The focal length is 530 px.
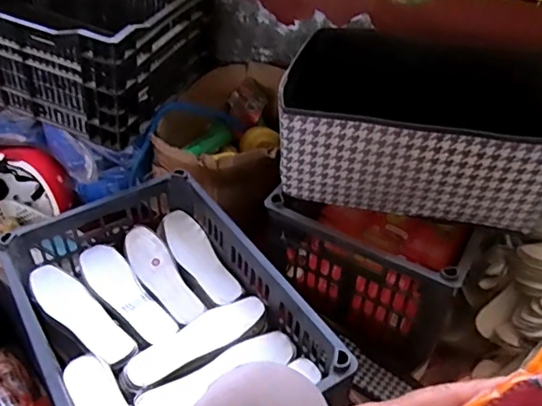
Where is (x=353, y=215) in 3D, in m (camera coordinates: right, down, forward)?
(0.179, 0.027, 1.153)

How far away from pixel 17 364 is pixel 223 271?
1.349 feet

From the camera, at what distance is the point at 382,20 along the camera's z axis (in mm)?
1109

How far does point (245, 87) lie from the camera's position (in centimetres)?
125.6

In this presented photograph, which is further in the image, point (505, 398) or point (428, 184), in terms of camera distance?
point (428, 184)

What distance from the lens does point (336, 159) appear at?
33.04 inches

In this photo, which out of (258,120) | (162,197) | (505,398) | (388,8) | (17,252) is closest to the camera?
(505,398)

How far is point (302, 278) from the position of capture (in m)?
1.02

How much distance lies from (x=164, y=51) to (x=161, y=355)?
1.906 ft

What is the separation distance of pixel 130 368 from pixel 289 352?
0.23 m

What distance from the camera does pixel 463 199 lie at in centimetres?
83.7

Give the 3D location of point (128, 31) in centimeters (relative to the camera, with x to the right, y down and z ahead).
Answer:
(-24.0, -29.0, 87.9)

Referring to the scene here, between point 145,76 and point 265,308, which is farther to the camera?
point 145,76

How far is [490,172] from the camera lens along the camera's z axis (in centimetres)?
79.9

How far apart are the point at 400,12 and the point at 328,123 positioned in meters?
0.43

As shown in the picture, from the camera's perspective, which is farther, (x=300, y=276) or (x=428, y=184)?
(x=300, y=276)

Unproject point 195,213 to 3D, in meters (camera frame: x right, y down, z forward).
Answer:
(-0.140, 0.019, 0.971)

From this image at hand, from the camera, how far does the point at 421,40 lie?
1097 mm

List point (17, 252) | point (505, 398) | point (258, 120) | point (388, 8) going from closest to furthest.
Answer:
point (505, 398), point (17, 252), point (388, 8), point (258, 120)

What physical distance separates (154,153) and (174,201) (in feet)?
0.49

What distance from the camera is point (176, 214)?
983 mm

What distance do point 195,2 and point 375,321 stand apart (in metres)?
0.72

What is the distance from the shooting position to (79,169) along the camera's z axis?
110.5cm
